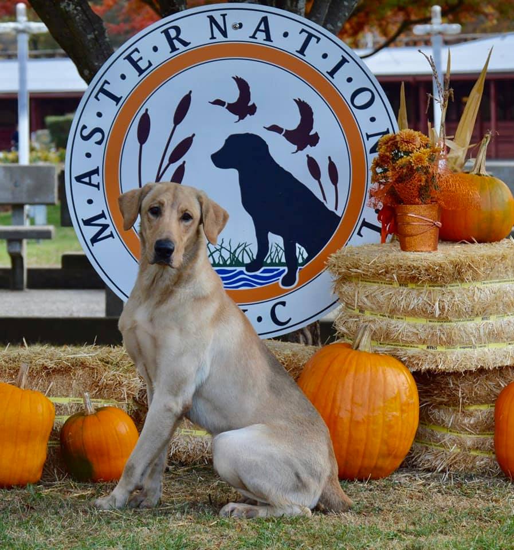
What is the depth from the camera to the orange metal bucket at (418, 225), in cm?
534.0
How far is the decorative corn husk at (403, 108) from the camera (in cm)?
614.8
